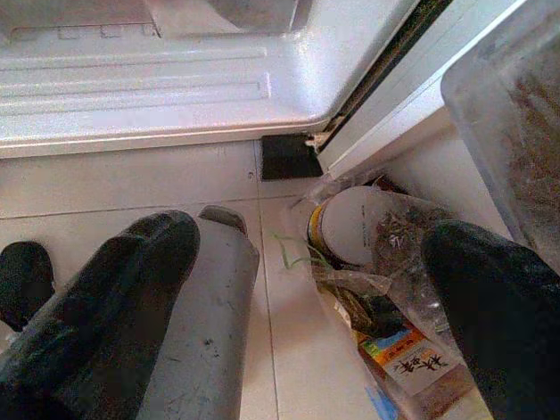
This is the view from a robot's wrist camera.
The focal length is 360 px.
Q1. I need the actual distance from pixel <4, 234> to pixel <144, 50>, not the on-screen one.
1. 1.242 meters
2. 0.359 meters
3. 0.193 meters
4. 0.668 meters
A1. 2. 0.359 meters

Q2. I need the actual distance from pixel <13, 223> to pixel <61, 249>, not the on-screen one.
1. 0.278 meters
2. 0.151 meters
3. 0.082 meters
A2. 3. 0.082 meters

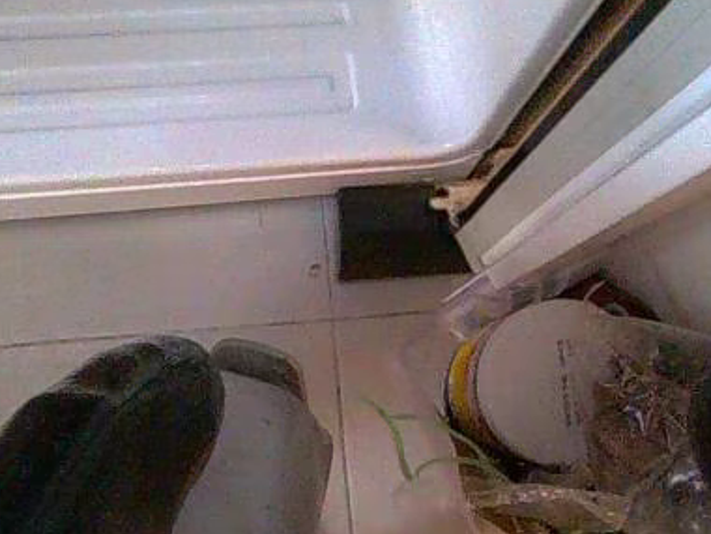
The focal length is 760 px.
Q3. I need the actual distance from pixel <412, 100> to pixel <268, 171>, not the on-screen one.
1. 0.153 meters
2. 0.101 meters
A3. 2. 0.101 meters

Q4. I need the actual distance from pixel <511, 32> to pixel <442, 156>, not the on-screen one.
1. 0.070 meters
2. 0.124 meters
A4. 2. 0.124 meters

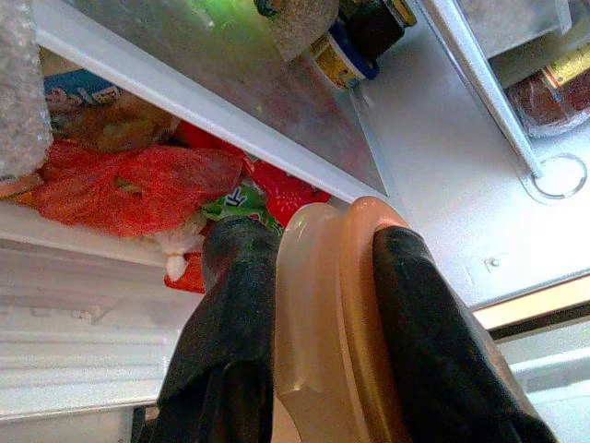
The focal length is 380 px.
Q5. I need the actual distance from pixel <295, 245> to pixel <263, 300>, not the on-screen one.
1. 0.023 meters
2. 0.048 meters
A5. 1. 0.023 meters

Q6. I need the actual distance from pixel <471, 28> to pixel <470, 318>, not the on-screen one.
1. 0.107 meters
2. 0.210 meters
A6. 2. 0.210 meters

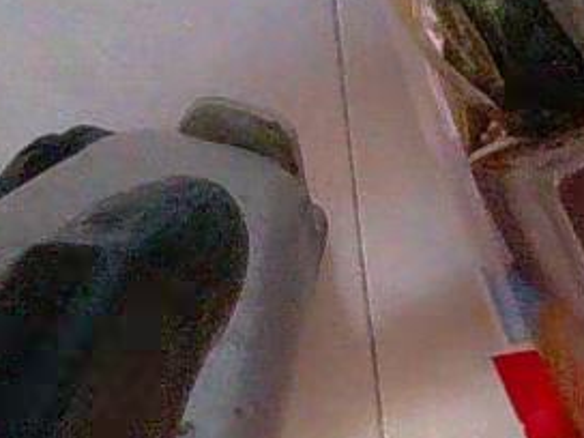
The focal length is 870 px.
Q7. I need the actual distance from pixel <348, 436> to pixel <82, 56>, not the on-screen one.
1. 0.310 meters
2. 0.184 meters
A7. 1. 0.310 meters

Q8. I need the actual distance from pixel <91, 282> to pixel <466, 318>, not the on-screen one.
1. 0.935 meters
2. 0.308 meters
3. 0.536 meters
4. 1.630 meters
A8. 3. 0.536 meters

